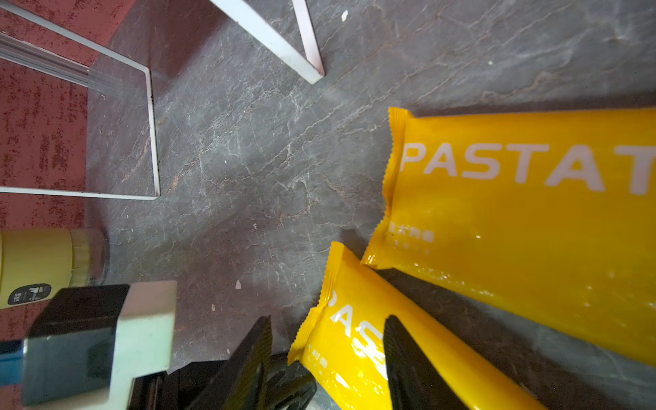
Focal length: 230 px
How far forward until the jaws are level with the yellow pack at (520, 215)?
around 1.8 cm
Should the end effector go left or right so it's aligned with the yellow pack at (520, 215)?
right
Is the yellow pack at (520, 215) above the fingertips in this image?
yes
